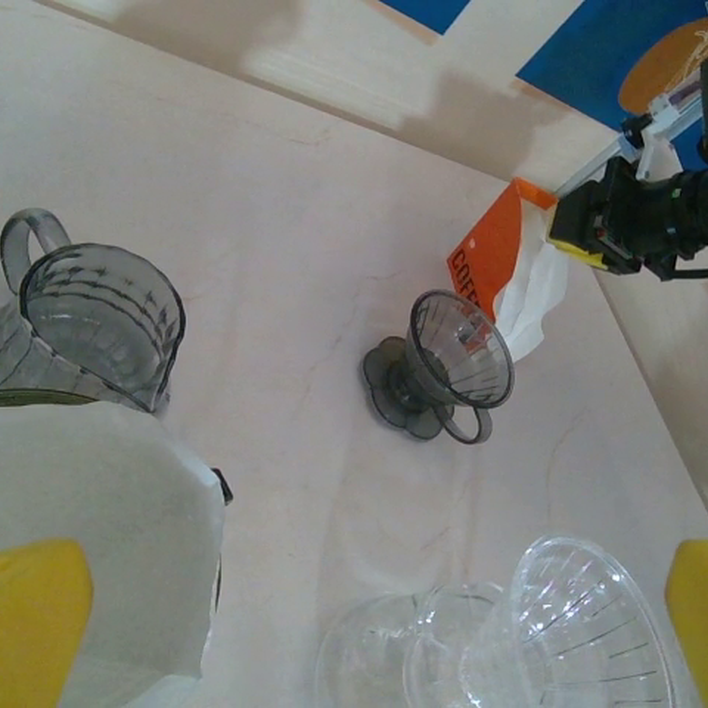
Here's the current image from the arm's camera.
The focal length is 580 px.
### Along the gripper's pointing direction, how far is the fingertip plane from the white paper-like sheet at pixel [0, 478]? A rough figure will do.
0.06 m

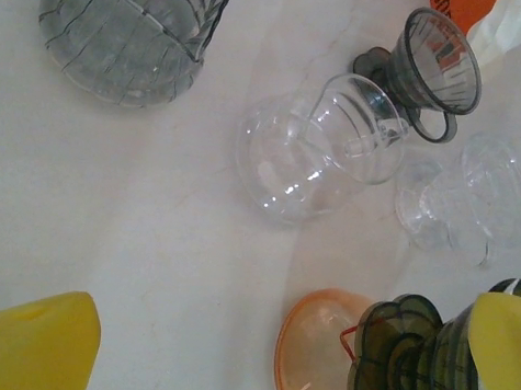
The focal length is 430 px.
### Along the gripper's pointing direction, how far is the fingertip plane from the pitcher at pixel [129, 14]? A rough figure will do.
0.17 m

